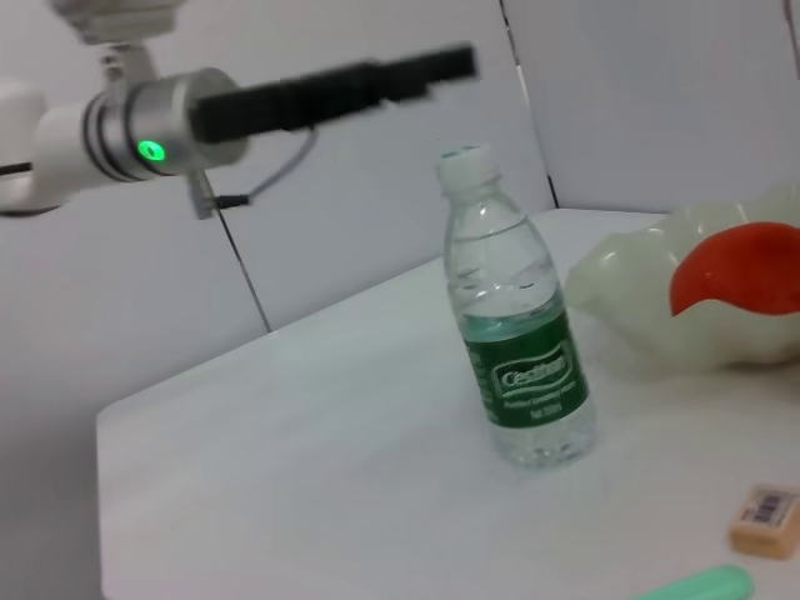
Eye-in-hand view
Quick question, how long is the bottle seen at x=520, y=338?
0.176 metres

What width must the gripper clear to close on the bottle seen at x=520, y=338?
0.059 metres

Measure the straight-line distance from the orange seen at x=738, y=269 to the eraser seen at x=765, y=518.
0.179 metres

